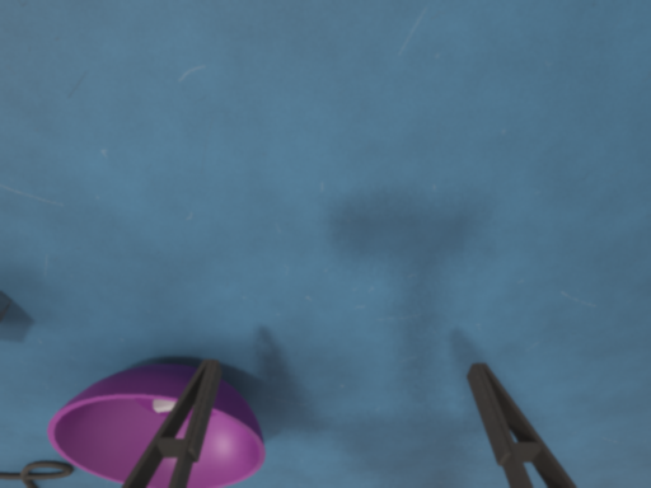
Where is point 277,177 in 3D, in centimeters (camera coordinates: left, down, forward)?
(1.8, -2.5, 13.4)

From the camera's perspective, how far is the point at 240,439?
22.0cm

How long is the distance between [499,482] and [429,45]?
359mm

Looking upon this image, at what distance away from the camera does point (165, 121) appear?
0.398ft

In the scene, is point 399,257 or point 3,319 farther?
point 3,319

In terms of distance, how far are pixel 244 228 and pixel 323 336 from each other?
0.077m

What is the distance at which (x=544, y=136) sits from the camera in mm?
127

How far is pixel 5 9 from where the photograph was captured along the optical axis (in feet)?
0.334

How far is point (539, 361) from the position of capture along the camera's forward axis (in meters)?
0.207

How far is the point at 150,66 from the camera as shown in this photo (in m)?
0.111

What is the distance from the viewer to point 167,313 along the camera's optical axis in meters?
0.178

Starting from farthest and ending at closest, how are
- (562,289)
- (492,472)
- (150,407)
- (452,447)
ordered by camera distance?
(492,472), (452,447), (150,407), (562,289)

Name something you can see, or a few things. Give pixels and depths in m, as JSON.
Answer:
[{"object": "bowl", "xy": [134, 423], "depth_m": 0.222}]

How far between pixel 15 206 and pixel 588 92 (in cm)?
21.4

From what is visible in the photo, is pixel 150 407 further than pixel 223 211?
Yes

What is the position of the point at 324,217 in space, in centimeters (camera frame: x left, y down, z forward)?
(0.0, -1.1, 14.6)

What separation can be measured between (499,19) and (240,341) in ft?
0.578

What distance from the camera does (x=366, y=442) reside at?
26.4 centimetres
